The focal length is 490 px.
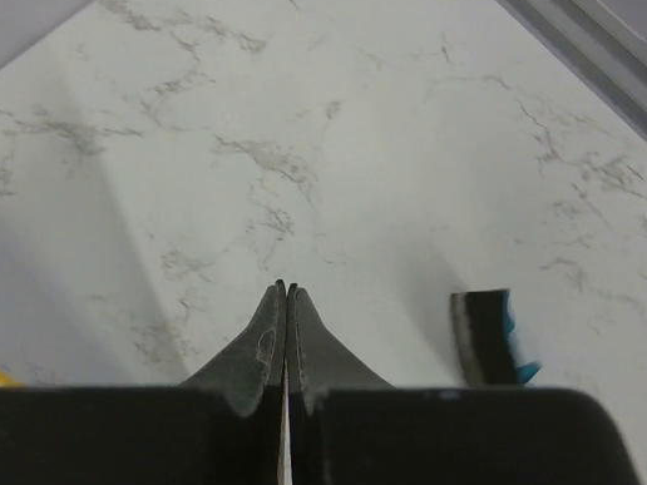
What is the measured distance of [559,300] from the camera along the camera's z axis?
24.0cm

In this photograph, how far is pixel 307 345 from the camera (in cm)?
9.8

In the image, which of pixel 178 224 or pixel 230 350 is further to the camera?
pixel 178 224

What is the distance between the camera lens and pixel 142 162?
1.014 ft

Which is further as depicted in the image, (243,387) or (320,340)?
(320,340)

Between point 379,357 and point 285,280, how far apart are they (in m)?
0.065

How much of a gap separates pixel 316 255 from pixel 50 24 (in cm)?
28.3

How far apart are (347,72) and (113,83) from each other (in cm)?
16.6

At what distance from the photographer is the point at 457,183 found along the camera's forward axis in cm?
26.4

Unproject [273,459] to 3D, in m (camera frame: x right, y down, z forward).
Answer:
(-0.007, 0.029, 0.066)

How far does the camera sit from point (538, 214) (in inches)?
9.90

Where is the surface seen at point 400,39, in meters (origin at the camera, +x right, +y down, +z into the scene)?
(0.046, -0.122, 0.293)

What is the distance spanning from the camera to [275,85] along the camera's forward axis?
0.303 meters

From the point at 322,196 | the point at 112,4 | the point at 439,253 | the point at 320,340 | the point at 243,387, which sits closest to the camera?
the point at 243,387

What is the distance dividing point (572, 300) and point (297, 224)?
14.2cm

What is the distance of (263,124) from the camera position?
0.976ft

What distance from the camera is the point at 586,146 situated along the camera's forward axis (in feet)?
0.839
